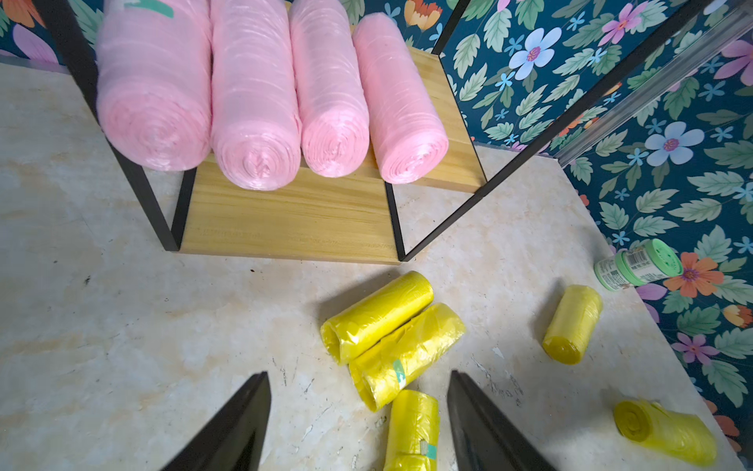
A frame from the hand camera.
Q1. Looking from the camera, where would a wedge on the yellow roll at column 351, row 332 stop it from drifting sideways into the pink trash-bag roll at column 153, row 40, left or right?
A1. Left

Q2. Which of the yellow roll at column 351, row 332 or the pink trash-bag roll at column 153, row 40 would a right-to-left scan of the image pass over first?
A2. The yellow roll

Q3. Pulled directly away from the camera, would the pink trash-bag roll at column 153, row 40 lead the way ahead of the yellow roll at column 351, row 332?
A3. No

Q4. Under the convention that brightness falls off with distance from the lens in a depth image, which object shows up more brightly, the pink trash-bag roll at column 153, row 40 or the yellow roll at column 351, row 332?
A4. The pink trash-bag roll

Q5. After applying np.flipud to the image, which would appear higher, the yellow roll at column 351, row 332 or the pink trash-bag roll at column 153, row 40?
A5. The yellow roll

